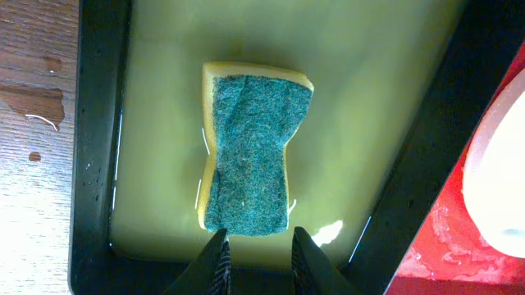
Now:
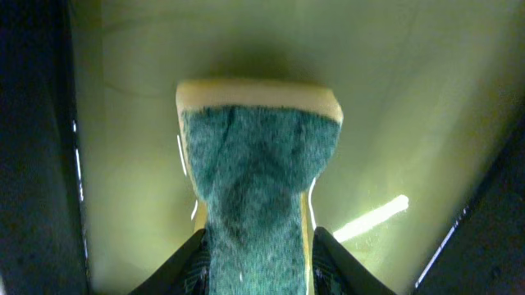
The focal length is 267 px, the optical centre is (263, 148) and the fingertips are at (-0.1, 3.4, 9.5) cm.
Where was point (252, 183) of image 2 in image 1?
[256, 127]
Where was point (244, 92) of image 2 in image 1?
[251, 72]
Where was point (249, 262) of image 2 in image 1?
[250, 190]
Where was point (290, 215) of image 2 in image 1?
[277, 161]
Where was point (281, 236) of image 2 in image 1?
[271, 175]
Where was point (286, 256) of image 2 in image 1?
[274, 191]
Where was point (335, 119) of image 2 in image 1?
[309, 88]
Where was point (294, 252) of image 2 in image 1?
[279, 189]
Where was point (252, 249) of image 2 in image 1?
[253, 179]
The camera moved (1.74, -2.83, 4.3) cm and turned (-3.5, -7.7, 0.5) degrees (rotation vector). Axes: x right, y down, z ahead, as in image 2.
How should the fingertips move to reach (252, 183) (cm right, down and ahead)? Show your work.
Same point in image 1: (256, 127)
Lens distortion: small
Without the rotation = (256, 127) rotated by (3.5, 7.7, -0.5) degrees = (292, 110)
Disparity in y = 110 - 183 = -73 px
Pixels from centre = 110 - 148 = -38 px
Depth = (focal length × move down - pixels from centre × move ahead) / disparity = (267 × (-2.83) - (-38) × 4.3) / (-73) = (-755.61 - (-163.4)) / (-73) = -592.21 / (-73) = 8.1 cm
Right of the camera = (x - centre x) × depth / focal length = (252 - 263) × 8.1 / 267 = -0.3 cm
Down from the camera = (y - centre y) × depth / focal length = (183 - 148) × 8.1 / 267 = 1.1 cm
From the fingertips = (right, down, depth) - fingertips = (-0.3, 1.1, 8.1) - (-0.1, 3.4, 9.5) = (-0.2, -2.3, -1.4) cm
Would the fingertips close on that exact spot? no
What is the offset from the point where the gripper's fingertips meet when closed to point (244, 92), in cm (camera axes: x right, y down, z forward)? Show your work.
Same point in image 1: (251, 72)
Lens distortion: small
Without the rotation = (251, 72) rotated by (3.5, 7.7, -0.5) degrees = (286, 54)
Disparity in x = 286 - 244 = 42 px
Pixels from centre = 286 - 263 = 23 px
Depth = (focal length × move right - pixels from centre × move ahead) / disparity = (267 × 1.74 - 23 × 4.3) / 42 = (464.58 - 98.9) / 42 = 365.68 / 42 = 8.7 cm
Right of the camera = (x - centre x) × depth / focal length = (244 - 263) × 8.7 / 267 = -0.6 cm
Down from the camera = (y - centre y) × depth / focal length = (92 - 148) × 8.7 / 267 = -1.8 cm
From the fingertips = (right, down, depth) - fingertips = (-0.6, -1.8, 8.7) - (-0.1, 3.4, 9.5) = (-0.5, -5.2, -0.8) cm
Would the fingertips close on that exact spot? no
